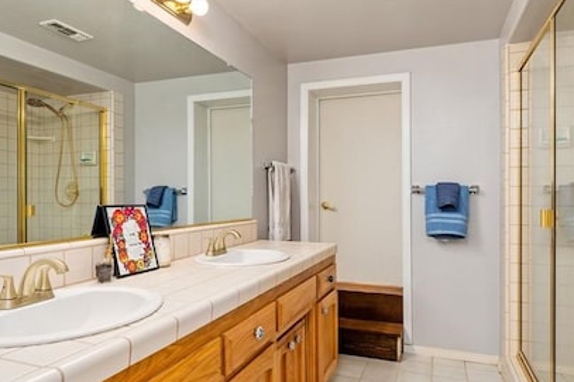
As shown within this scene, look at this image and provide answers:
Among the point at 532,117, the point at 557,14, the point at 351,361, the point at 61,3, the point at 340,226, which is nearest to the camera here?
the point at 61,3

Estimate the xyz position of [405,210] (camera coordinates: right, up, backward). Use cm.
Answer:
(83, -14, -280)

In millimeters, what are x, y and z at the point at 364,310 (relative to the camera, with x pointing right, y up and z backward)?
(548, -850, -2802)

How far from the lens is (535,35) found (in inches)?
88.4

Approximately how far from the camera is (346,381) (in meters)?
2.34

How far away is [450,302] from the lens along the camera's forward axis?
8.82 ft

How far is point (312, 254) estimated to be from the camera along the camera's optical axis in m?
1.87

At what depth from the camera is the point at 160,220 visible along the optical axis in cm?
168

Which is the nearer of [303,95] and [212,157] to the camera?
[212,157]

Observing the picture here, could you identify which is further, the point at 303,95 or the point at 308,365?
the point at 303,95

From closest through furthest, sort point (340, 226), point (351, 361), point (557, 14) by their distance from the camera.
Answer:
1. point (557, 14)
2. point (351, 361)
3. point (340, 226)

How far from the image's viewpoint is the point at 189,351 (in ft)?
3.15

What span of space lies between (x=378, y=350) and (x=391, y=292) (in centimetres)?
40

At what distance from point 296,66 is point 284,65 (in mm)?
103

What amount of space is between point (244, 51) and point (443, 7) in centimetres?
114

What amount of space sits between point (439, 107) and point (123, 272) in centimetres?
228

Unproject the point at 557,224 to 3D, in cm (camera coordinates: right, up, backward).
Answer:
(119, -15, -176)

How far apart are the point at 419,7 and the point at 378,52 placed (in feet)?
2.24

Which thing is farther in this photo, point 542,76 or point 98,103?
point 542,76

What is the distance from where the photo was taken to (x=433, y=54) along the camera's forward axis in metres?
2.77

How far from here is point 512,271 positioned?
2356 millimetres

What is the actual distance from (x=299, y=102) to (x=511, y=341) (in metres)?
2.13

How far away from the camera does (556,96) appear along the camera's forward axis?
1.81 metres
